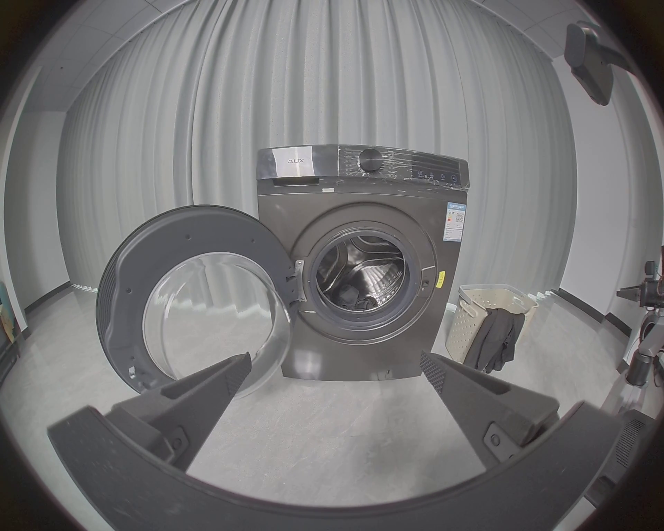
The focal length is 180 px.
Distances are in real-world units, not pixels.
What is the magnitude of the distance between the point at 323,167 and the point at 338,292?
0.541 m

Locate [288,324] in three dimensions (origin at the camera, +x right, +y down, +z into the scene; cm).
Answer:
(-9.1, 12.5, 36.2)

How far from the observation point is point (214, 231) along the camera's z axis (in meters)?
0.285

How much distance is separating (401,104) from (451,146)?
1.301ft

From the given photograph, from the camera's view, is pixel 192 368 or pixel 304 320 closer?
pixel 192 368

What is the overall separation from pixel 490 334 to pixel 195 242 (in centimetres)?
91.5

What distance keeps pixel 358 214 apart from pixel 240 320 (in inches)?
15.30

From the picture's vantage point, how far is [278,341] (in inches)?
15.22

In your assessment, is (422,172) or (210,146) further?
(210,146)

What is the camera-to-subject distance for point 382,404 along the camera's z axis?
567mm

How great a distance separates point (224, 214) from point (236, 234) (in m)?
0.045

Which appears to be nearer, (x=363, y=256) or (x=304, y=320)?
(x=304, y=320)

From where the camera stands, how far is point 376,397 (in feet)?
1.962

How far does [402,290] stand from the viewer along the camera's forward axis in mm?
576

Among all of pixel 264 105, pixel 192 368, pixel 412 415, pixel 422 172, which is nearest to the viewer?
pixel 192 368

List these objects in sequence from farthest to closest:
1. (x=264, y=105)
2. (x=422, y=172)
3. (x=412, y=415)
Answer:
(x=264, y=105), (x=412, y=415), (x=422, y=172)

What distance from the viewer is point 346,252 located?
31.01 inches

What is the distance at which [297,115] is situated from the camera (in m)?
0.795

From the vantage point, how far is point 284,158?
0.410 meters

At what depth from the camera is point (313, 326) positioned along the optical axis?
1.895ft

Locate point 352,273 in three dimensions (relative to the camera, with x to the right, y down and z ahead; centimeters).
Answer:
(9.5, 4.3, 82.0)

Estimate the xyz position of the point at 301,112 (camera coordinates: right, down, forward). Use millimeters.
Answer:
(-169, -841, 800)

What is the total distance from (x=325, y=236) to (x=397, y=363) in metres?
0.555
